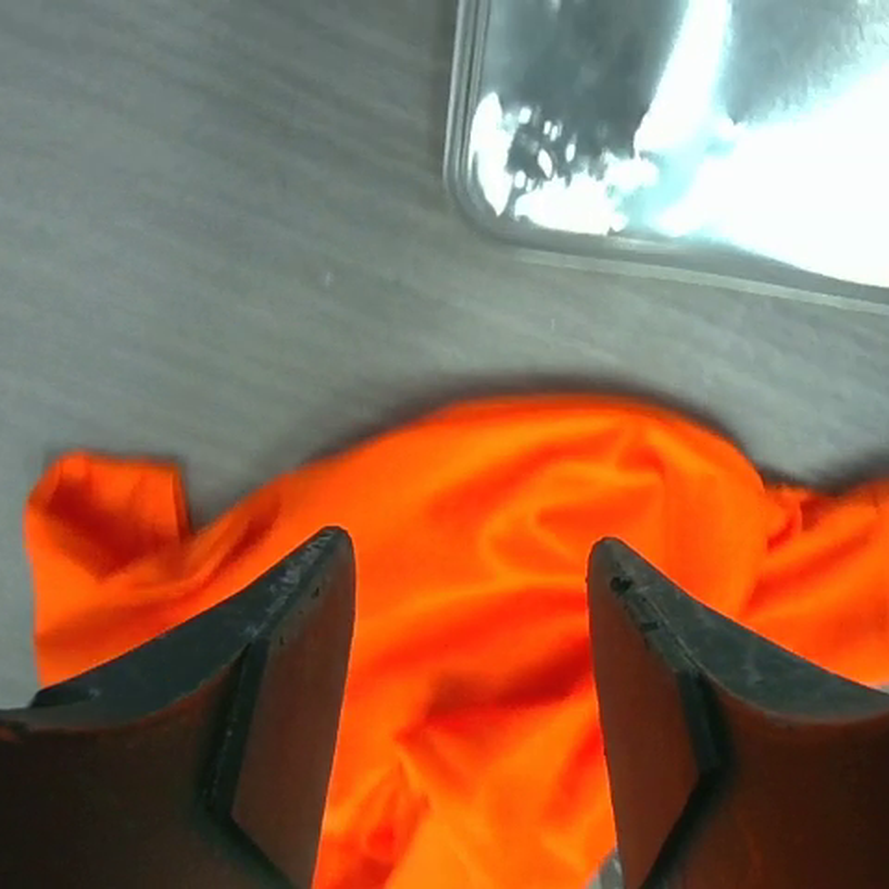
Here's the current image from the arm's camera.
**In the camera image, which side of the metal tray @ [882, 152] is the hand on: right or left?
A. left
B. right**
A

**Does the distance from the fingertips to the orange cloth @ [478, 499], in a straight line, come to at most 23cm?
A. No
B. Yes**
B

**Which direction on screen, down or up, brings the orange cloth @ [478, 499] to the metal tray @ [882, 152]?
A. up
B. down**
A

